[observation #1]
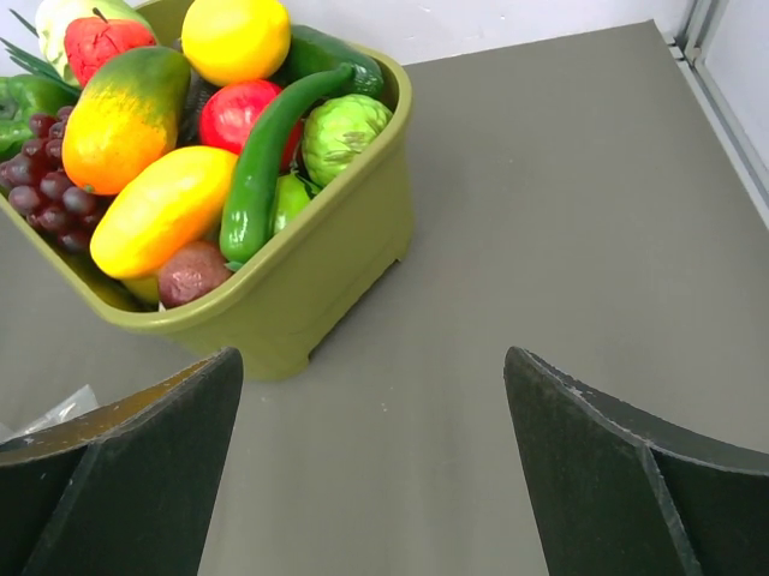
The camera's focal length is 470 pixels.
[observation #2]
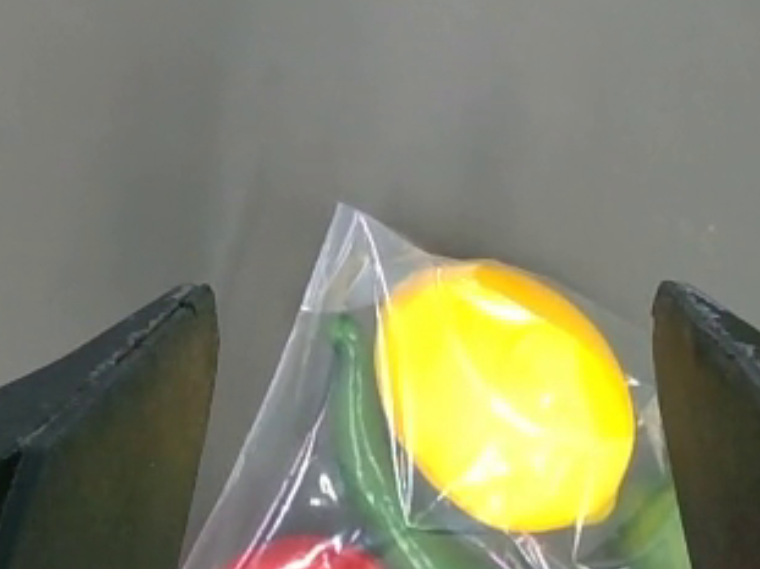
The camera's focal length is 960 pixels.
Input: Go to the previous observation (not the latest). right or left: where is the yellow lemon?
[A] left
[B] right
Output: [A]
